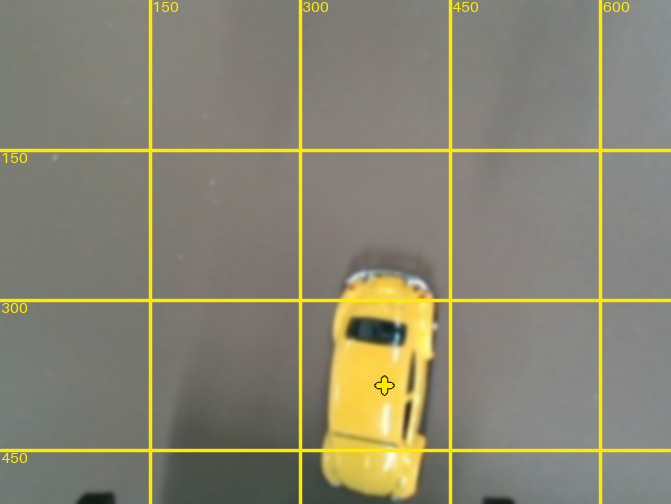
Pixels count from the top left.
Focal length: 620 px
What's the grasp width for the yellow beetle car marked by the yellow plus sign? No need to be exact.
roughly 2 inches
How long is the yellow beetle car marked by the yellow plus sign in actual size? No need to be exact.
roughly 4 inches
